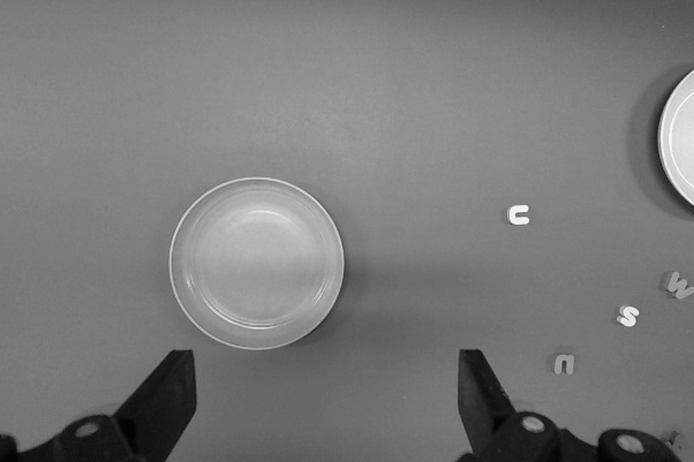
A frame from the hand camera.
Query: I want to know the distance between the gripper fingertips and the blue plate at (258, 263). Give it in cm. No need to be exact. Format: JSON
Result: {"value_cm": 38}
